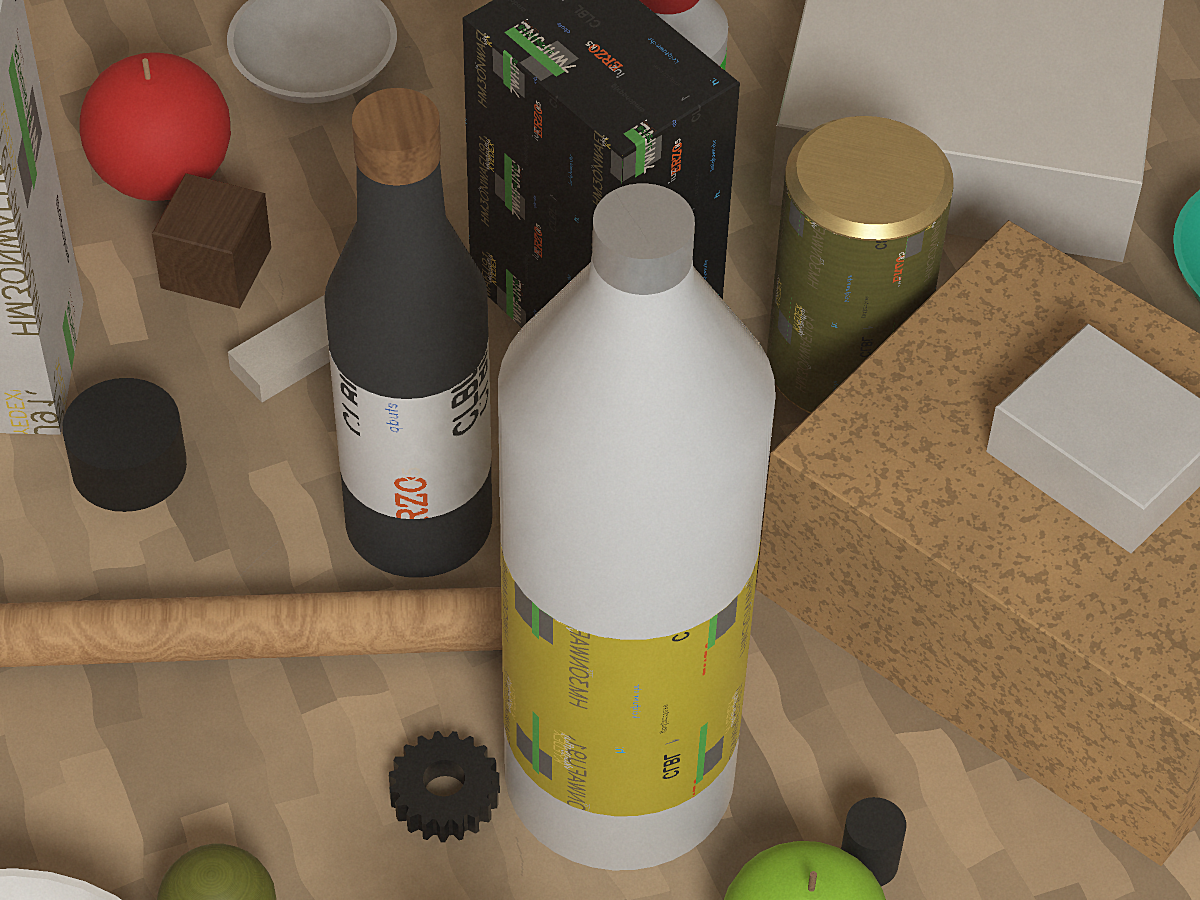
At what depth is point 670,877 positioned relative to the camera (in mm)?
1044

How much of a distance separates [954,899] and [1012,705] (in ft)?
0.25

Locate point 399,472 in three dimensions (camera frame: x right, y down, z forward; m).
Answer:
(-0.076, 0.009, 1.069)

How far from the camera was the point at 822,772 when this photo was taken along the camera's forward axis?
1.07 metres

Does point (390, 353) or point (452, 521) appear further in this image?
point (452, 521)

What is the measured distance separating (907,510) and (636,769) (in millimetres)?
143

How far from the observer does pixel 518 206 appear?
3.755 ft

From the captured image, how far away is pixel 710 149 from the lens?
3.587 feet

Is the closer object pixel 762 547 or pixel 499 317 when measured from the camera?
pixel 762 547

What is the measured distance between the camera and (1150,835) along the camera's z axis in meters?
1.04

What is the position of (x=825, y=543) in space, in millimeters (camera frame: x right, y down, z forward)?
(86, 36, 1066)

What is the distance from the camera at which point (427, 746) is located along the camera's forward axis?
3.488ft

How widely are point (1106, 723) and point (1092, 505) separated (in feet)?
0.26

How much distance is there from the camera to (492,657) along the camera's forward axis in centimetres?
110.2

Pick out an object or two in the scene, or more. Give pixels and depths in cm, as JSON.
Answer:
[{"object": "bottle", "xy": [409, 354], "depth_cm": 101.4}, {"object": "gear", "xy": [444, 808], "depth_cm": 104.7}]

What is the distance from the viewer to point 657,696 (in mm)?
952

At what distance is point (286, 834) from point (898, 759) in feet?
0.77
